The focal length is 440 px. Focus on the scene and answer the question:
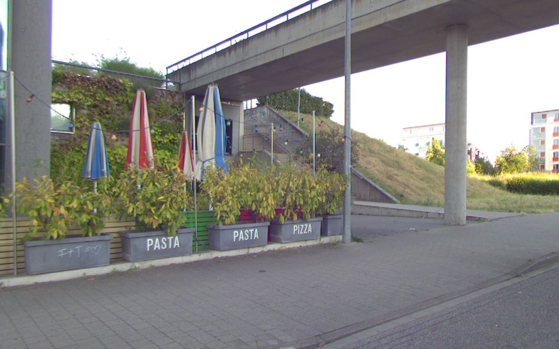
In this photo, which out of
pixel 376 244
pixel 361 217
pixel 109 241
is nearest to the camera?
pixel 109 241

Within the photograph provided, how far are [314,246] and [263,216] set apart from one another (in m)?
1.11

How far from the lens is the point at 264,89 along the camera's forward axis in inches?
847

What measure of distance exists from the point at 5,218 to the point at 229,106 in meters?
18.3

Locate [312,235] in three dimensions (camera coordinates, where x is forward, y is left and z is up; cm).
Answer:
(854, -67, -116)

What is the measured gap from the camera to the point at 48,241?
5.76 meters

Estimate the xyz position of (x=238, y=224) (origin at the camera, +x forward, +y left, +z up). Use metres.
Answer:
(7.45, 0.68, -0.82)

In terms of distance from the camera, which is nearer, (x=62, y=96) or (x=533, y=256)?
(x=533, y=256)

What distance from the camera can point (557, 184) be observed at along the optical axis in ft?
106

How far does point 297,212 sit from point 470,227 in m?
5.40

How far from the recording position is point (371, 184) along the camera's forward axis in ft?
68.2

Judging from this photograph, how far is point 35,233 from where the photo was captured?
6.12 meters

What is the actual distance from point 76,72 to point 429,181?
19.8 m

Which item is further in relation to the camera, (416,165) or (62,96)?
(416,165)

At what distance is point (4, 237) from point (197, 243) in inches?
105

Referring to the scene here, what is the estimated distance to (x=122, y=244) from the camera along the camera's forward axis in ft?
22.4

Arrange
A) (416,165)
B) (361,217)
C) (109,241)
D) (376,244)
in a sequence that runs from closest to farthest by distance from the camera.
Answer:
(109,241), (376,244), (361,217), (416,165)

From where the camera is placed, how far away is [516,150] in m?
69.3

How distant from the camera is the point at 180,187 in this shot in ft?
23.1

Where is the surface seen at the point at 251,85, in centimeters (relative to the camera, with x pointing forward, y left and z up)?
(2079, 131, 403)

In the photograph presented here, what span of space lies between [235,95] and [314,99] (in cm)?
907

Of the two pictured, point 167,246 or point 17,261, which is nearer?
point 17,261

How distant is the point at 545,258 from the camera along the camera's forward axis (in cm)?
712
